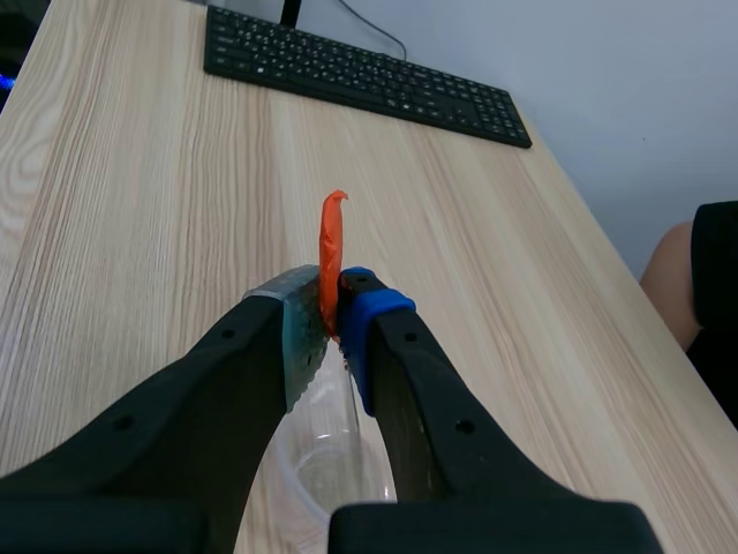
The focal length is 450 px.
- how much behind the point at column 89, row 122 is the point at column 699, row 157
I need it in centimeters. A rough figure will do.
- 25 centimeters
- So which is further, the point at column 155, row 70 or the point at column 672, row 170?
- The point at column 672, row 170
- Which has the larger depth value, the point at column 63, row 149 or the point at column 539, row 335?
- The point at column 539, row 335
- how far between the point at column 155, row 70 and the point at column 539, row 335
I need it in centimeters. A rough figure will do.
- 42 centimeters
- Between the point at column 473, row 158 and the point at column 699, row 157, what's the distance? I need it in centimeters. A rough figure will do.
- 33 centimeters
